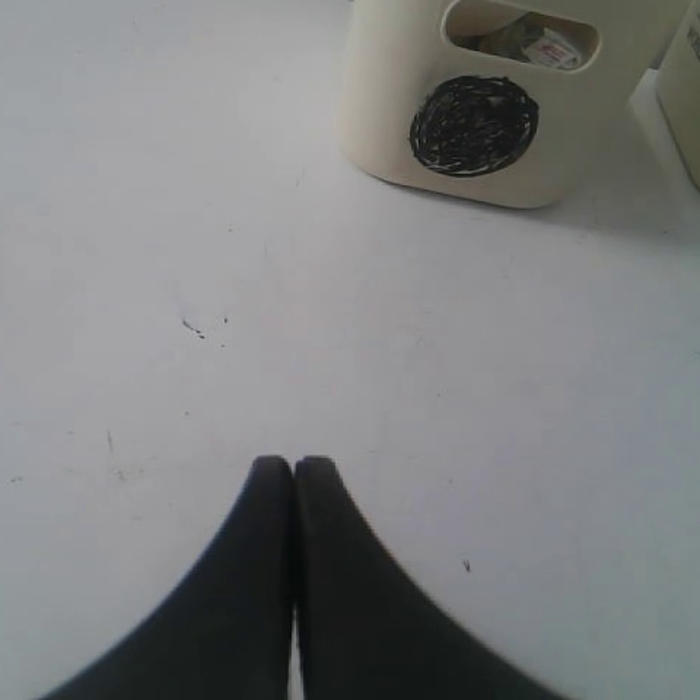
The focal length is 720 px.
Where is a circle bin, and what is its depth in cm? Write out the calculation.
Position in the image: (489, 102)
Endpoints: (340, 104), (624, 104)
Size in pixels = 624 - 340 = 284 px
Physical size ~ 14.3 cm
Distance = focal length * physical size / size in pixels = 720 * 14.3 / 284 = 36.3 cm
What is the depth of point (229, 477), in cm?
25.5
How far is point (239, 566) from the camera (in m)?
0.083
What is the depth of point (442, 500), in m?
0.265
